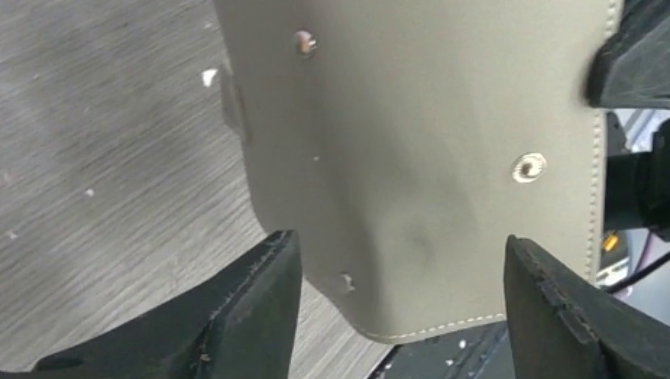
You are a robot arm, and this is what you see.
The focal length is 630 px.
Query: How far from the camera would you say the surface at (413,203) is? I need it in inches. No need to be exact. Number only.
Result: 7
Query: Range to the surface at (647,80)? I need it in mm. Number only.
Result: 156
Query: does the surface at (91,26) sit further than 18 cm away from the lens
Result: yes
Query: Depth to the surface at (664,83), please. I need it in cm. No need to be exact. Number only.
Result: 16
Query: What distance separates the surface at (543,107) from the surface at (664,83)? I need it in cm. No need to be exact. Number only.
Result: 4
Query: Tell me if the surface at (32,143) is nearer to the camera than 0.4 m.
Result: yes
